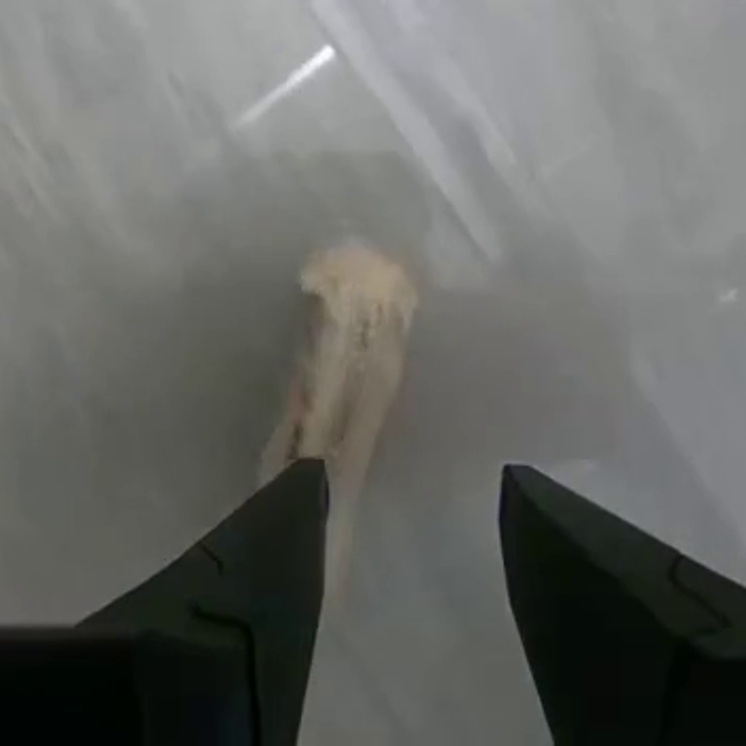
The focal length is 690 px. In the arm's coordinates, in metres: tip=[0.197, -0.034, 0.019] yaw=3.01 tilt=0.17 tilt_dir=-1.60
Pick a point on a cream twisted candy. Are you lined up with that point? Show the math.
Cream twisted candy: at (350, 357)
Spot straight below the gripper: (411, 438)
Gap right in the picture ≈ -0.012 m
Gap up in the picture ≈ 0.019 m
Picture right, in the arm's axes = (cos(yaw), sin(yaw)) = (cos(3.01), sin(3.01)) = (-0.991, 0.131)
Picture up, in the arm's axes = (-sin(yaw), cos(yaw)) = (-0.131, -0.991)
Move = gap right * picture right + gap up * picture up = -0.012 * (-0.991, 0.131) + 0.019 * (-0.131, -0.991) = (0.009, -0.020) m
New position = tip + move = (0.197, -0.034) + (0.009, -0.020) = (0.206, -0.054) m
Length of the move = sqrt(0.009^2 + (-0.020)^2) = 0.022 m
Lined up (within 0.02 m)? 0.022 >= 0.02, so no
